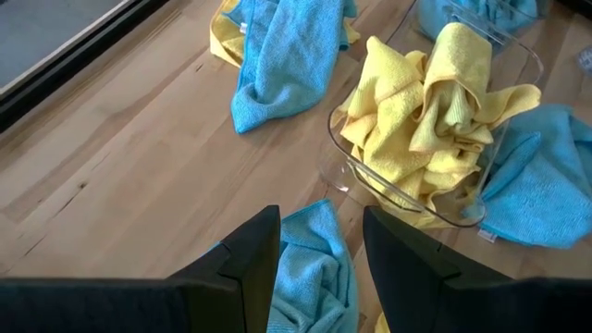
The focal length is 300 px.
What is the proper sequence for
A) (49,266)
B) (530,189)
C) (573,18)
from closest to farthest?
1. (49,266)
2. (530,189)
3. (573,18)

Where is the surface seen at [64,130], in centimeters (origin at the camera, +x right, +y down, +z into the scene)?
(-27.2, -4.5, 34.5)

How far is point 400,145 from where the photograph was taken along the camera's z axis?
13.18 inches

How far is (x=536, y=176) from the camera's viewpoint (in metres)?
0.352

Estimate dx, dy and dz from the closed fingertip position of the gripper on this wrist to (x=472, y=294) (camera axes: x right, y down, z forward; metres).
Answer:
(0.019, 0.002, -0.060)

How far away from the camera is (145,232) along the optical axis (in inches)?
12.67

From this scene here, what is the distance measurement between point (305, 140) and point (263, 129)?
0.183ft

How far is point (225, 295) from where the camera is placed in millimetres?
47

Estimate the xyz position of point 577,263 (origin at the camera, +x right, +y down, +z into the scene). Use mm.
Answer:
(358, 120, 380)

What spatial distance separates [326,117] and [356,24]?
0.178 meters

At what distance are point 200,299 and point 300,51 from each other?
385 mm

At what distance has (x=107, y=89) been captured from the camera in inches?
14.55

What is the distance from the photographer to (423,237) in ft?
0.257

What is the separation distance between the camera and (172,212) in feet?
1.092

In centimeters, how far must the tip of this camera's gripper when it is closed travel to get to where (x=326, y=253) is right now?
22.5

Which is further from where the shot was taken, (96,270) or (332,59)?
(332,59)

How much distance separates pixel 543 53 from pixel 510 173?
297mm

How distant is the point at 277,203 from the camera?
353mm

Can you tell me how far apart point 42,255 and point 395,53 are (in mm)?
414

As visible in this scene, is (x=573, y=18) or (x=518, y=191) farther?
(x=573, y=18)

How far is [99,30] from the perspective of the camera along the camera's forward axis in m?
0.382

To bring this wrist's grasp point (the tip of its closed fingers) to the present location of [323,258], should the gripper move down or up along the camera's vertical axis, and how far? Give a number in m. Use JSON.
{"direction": "down", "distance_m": 0.072}

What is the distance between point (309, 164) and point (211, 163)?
0.119m

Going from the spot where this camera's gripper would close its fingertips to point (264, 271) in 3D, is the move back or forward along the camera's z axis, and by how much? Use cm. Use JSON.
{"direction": "back", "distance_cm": 3.4}

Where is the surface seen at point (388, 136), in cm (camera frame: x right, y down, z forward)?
(9.6, -3.5, 32.1)

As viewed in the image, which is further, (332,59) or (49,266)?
(332,59)

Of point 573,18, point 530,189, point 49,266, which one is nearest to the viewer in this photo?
point 49,266
